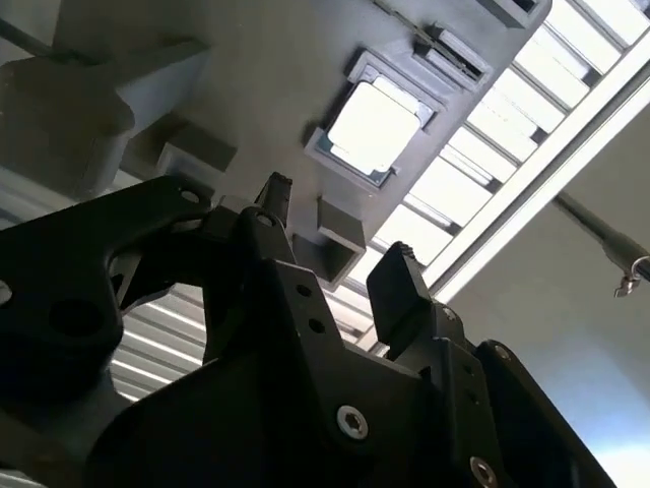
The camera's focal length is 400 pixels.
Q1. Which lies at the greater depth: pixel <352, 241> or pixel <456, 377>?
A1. pixel <352, 241>

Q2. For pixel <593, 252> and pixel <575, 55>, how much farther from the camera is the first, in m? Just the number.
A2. 1.075

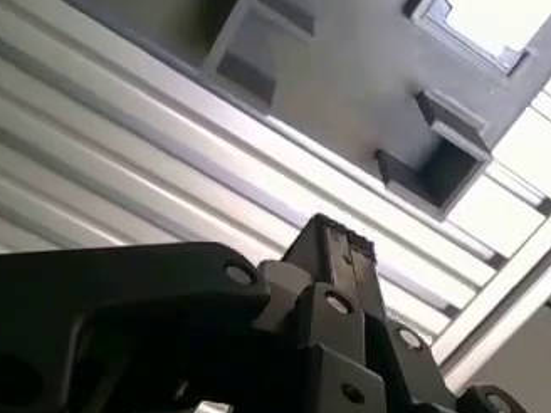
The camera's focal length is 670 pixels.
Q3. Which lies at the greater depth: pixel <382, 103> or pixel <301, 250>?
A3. pixel <382, 103>

